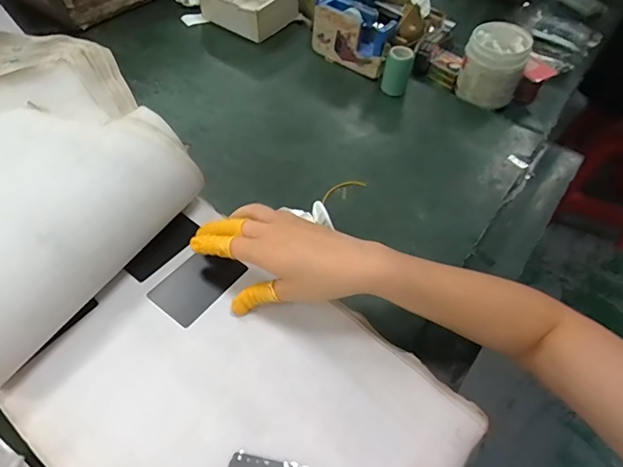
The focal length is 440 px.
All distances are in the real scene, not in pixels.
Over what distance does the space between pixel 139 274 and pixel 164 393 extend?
0.401 feet

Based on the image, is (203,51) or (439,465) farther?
(203,51)

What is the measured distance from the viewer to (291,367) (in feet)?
1.250

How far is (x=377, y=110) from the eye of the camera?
675 mm

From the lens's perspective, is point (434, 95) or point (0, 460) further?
point (434, 95)

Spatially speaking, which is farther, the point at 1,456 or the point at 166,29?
the point at 166,29

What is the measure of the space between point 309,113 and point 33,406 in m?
0.489

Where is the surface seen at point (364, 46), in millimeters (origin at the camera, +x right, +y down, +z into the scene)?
(86, -304, 715)

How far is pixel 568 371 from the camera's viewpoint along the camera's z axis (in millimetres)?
349

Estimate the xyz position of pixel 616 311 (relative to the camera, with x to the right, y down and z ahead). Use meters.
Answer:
(0.930, 0.239, 1.337)

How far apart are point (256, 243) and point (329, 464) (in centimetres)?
18.7

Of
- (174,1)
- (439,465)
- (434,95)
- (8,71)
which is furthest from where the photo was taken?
(174,1)

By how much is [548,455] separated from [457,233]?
3.088ft

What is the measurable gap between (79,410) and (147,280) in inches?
4.91

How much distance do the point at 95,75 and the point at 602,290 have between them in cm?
147.7

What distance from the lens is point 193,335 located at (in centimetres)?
39.3

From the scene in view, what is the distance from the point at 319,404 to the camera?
362 millimetres

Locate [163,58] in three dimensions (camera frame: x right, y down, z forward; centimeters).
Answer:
(-23.6, -28.0, 70.0)

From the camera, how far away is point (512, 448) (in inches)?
45.97

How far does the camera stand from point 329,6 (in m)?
0.680

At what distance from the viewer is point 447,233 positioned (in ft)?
1.749

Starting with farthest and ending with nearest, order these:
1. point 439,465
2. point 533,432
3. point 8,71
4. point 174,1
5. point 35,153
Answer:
point 533,432 → point 174,1 → point 8,71 → point 35,153 → point 439,465

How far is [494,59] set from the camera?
0.645 metres
